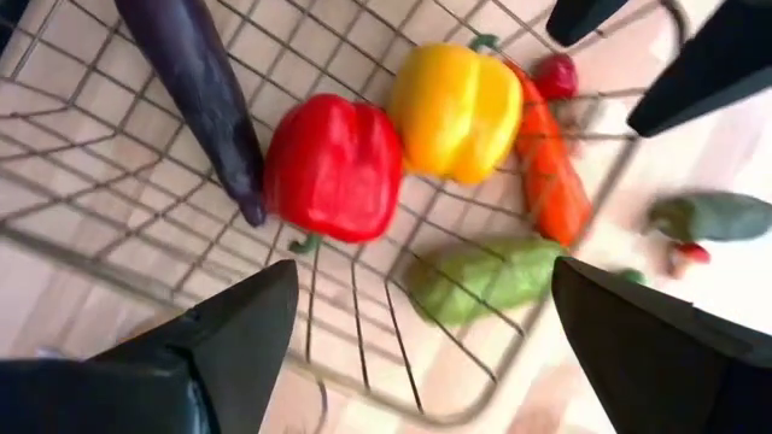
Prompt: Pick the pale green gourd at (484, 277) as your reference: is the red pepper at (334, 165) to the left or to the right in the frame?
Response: left

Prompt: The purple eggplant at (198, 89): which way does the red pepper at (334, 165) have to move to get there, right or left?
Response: left

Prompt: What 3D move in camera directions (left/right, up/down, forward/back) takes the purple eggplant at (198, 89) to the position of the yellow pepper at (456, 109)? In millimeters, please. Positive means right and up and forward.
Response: +148, -15, -13

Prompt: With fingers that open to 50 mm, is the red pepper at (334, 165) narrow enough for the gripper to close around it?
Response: Nope

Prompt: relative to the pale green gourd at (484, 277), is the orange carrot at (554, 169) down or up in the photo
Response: up

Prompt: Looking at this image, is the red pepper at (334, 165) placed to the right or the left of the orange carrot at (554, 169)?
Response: left

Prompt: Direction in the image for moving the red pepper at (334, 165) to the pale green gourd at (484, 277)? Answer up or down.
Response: down

